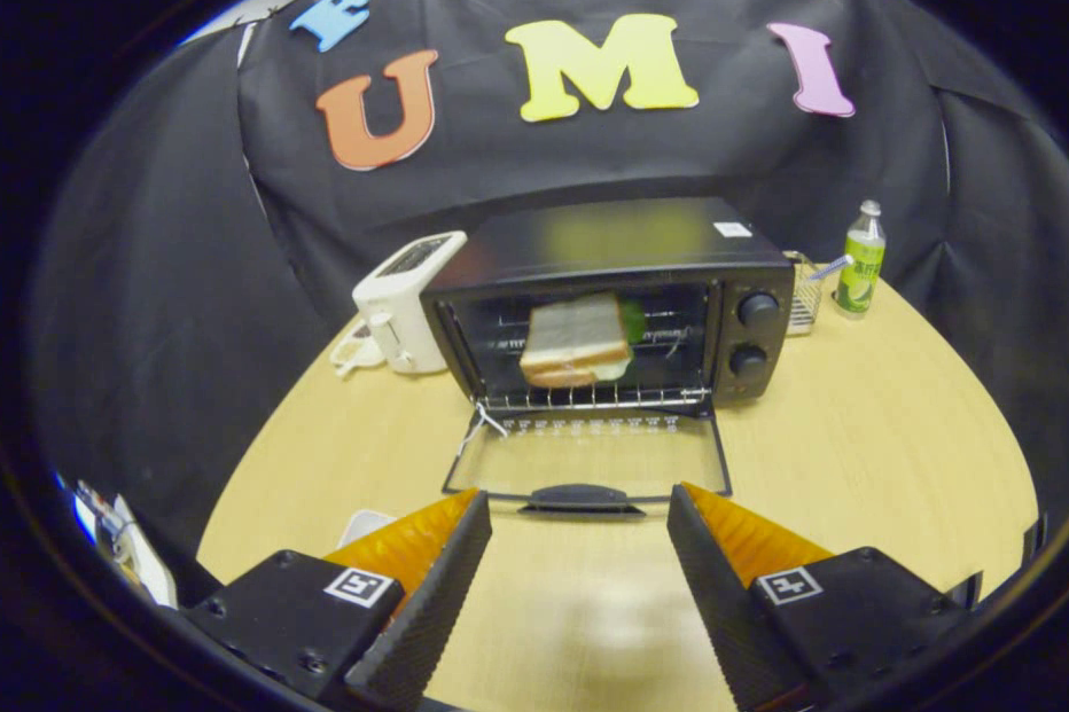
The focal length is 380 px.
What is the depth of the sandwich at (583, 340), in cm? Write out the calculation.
True size ≈ 9.6 cm
Edge pixels: (522, 354), (626, 332)
Apparent size = √((626 - 522)² + (354 - 332)²) = 106 px
Distance = focal length · true size / apparent size = 380 · 9.6 / 106 = 34.4 cm
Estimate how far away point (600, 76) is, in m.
0.508
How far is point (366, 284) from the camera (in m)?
0.430
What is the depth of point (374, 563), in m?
0.081
